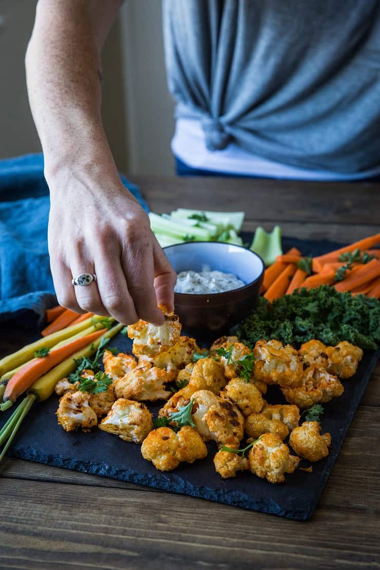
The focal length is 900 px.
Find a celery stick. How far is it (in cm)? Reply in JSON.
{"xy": [215, 217], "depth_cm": 121.6}
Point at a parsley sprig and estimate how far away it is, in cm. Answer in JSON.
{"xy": [240, 363], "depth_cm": 85.1}
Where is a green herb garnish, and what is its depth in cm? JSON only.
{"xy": [95, 383], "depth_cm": 85.8}
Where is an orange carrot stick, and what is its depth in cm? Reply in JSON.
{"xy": [45, 366], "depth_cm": 90.0}
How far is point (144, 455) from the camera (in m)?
0.792
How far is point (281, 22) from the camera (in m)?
1.184
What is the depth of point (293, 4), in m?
1.179
